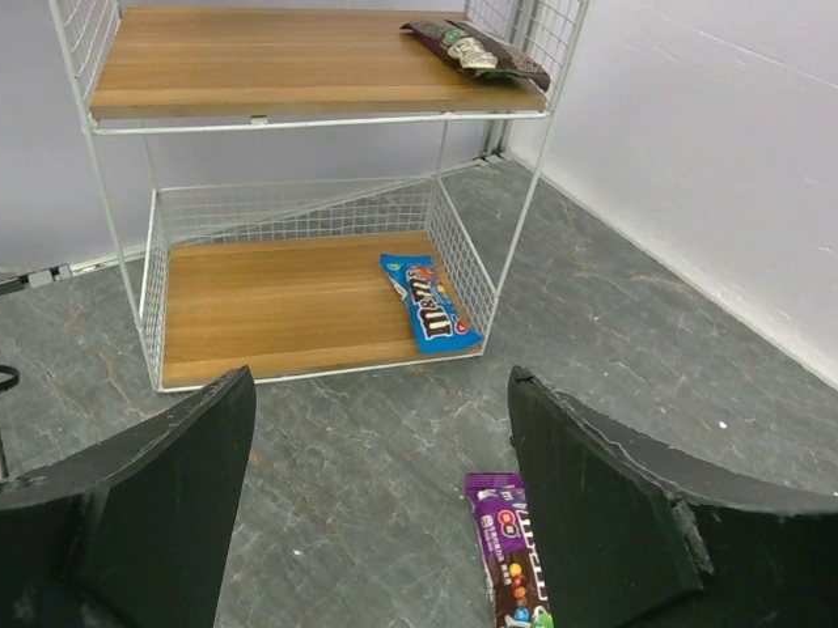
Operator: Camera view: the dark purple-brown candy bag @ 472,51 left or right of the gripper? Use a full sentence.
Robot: Relative to the end effector, the dark purple-brown candy bag @ 472,51 falls on the right.
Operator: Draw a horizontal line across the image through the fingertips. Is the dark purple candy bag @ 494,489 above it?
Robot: No.
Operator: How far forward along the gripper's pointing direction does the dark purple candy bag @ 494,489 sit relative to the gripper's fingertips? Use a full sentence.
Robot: Along the tool axis, the dark purple candy bag @ 494,489 sits beyond the tool tip by 8.6 cm.
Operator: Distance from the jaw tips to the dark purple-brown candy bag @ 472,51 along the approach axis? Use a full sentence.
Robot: In the gripper's forward direction, the gap from the tips to the dark purple-brown candy bag @ 472,51 measures 29.7 cm.
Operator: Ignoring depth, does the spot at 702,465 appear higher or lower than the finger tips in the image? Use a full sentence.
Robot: The spot at 702,465 is lower in the image.
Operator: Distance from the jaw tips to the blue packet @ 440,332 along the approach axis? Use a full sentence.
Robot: For the fingertips to be even with the blue packet @ 440,332, the arm must advance 23.5 cm.
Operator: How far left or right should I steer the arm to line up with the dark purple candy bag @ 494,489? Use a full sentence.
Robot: Taken left-right from the claw, the dark purple candy bag @ 494,489 is located 8.3 cm right.
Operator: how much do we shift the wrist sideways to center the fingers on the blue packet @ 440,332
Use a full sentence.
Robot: The arm's lateral step to align the jaws with the blue packet @ 440,332 is 5.1 cm right.
